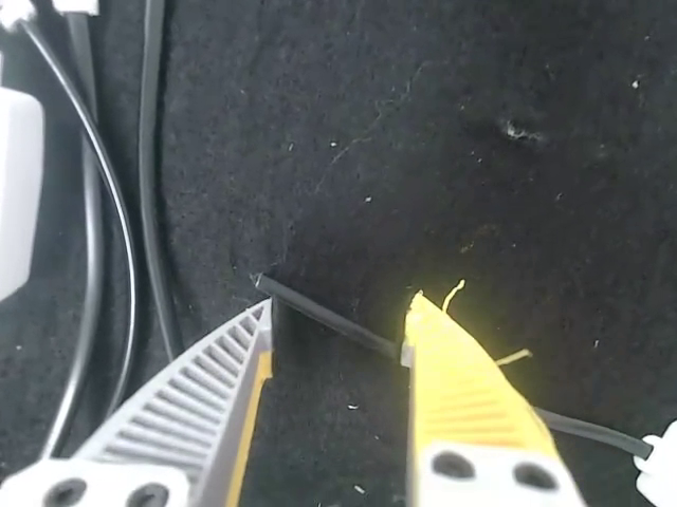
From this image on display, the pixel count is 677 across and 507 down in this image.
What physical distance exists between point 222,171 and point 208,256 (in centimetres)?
2.3

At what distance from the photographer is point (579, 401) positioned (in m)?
0.15

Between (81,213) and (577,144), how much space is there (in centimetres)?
13.8

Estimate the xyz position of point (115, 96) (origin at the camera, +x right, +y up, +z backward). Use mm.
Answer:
(-54, 39, -124)

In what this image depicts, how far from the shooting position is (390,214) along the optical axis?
0.14 meters

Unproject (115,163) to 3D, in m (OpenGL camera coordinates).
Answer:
(-0.054, 0.022, -0.125)

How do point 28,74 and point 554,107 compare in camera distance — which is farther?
point 554,107

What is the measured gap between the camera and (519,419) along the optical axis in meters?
0.09

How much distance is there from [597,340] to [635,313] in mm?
14

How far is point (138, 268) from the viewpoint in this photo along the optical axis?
0.13m

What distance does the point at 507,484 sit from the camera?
72 mm

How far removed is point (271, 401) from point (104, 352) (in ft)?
0.16

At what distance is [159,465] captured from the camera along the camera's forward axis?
0.07 m

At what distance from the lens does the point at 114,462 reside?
0.245 feet

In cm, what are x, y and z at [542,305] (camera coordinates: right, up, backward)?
(6.4, -1.7, -14.3)

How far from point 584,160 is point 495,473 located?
0.330 feet

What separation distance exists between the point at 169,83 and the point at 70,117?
0.03 meters

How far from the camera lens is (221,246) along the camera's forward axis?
0.13 m

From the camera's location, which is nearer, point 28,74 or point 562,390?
point 28,74

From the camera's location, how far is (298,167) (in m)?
0.13

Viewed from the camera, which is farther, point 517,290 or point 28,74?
point 517,290
